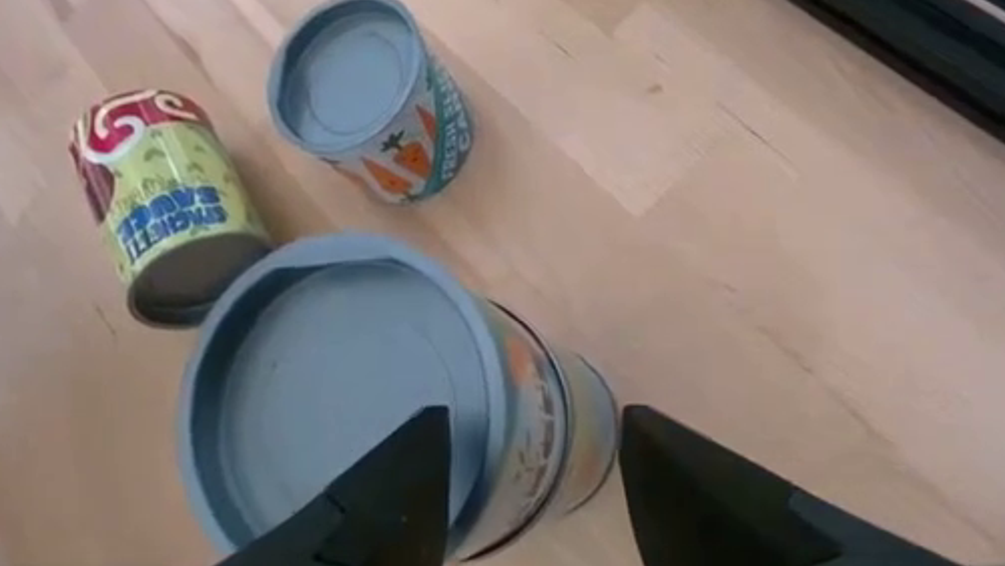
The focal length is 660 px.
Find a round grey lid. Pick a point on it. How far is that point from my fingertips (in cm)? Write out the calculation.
Where the fingertips would meet: pixel (550, 442), depth ≈ 10.9 cm
Round grey lid: pixel (342, 79), depth ≈ 24.4 cm
Ahead = object depth - fingertip depth = 24.4 - 10.9 = 13.5 cm
Right of the fingertips ≈ -6.5 cm
Down from the fingertips ≈ -11.2 cm
Total distance = √(ahead² + right² + down²) = √(13.5² + (-6.5)² + (-11.2)²) = 18.7 cm
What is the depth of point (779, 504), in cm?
7.1
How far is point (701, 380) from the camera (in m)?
0.230
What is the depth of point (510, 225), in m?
0.265
